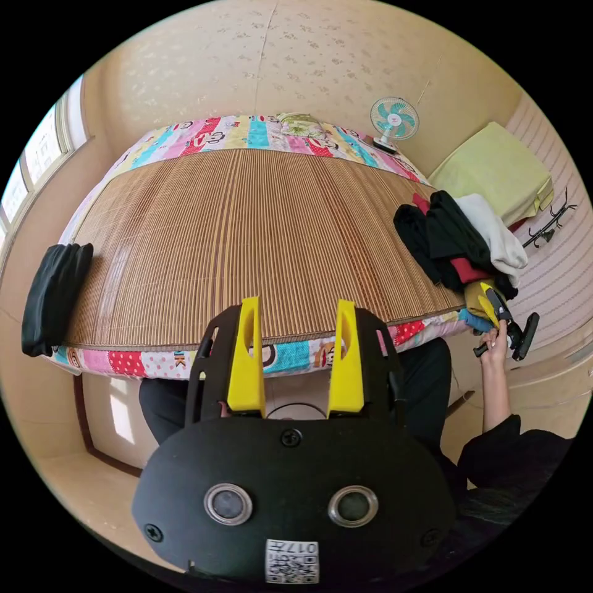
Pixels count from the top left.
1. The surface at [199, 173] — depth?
Approximately 52 centimetres.
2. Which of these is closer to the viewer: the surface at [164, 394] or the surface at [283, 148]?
The surface at [164, 394] is closer to the camera.
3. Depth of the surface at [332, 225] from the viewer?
52 centimetres.
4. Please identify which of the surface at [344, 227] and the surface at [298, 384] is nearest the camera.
Pretty sure it's the surface at [344, 227].
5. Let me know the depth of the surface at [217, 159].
Its depth is about 58 centimetres.
